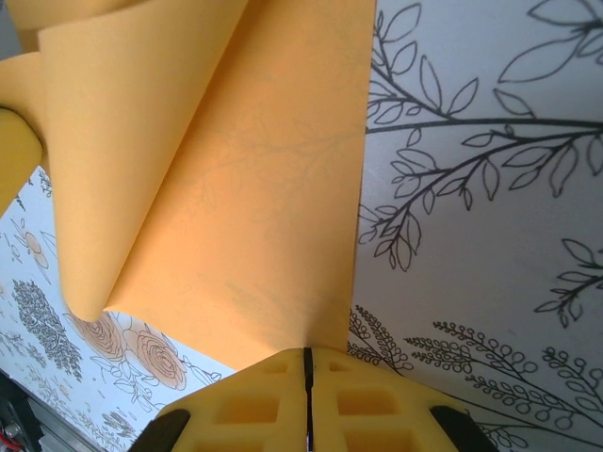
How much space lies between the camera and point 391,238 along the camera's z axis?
6.9 cm

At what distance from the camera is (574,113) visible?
4.8cm

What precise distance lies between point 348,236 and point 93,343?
15.0 centimetres

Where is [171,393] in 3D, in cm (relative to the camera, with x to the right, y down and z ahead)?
(-5.3, 6.7, 14.5)

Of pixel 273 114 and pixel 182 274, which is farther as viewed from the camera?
pixel 182 274

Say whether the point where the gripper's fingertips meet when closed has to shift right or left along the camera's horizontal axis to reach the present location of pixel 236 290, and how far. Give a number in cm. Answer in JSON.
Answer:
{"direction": "left", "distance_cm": 1.9}

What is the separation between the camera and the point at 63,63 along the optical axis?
2.64 inches

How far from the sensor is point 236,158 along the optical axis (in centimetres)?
8.1

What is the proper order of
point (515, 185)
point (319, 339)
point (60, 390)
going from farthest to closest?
point (60, 390), point (319, 339), point (515, 185)

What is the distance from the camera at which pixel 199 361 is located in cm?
12.4

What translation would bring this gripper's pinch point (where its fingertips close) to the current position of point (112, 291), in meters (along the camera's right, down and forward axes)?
(-0.070, -0.012, 0.039)

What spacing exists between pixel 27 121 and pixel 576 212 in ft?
0.390

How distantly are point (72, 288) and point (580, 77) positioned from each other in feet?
0.437

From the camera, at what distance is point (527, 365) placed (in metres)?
0.065

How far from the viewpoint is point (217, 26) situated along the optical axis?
0.209 feet

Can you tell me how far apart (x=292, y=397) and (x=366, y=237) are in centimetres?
3.2

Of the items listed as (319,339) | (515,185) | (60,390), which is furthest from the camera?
(60,390)

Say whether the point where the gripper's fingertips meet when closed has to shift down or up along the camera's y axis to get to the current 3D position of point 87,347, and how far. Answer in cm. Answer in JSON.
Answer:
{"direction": "down", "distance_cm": 2.2}

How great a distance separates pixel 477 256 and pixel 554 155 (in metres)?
0.020

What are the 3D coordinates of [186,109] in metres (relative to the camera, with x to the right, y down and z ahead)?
(-0.024, -0.023, 0.074)

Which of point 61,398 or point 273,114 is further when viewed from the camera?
point 61,398

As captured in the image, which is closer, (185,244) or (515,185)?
(515,185)

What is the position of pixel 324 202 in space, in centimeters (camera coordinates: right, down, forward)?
(0.4, -0.5, 7.4)

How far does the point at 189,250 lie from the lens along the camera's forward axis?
101mm

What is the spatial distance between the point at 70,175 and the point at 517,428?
108mm

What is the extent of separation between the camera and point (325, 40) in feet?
0.201

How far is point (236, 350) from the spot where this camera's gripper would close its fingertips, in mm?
27
